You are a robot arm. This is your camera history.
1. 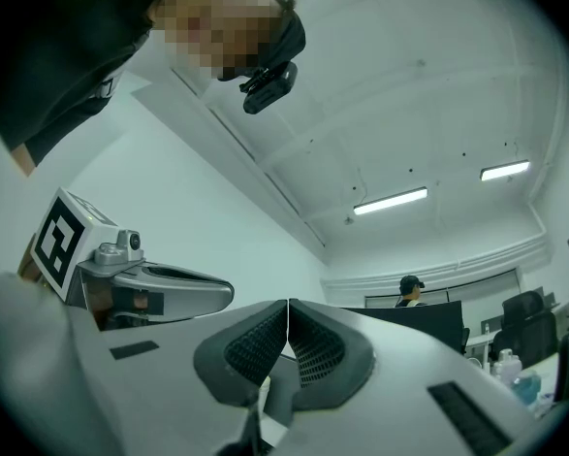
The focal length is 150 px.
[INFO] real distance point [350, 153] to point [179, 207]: 8 feet
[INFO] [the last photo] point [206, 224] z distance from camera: 5 feet
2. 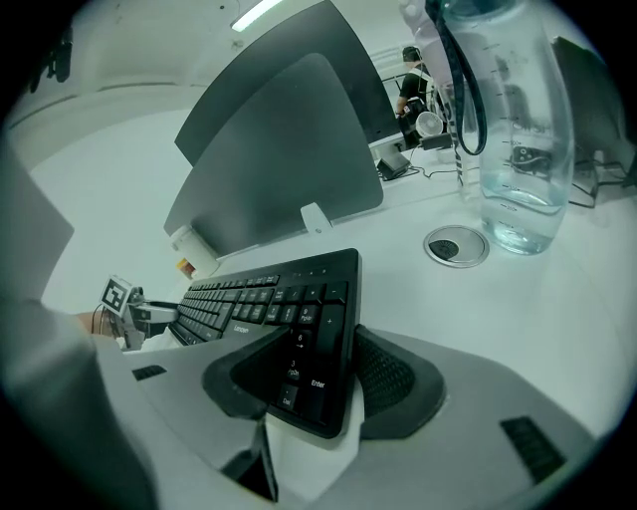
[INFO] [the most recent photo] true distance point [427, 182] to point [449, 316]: 1 foot
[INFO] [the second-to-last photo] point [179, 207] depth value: 4 feet
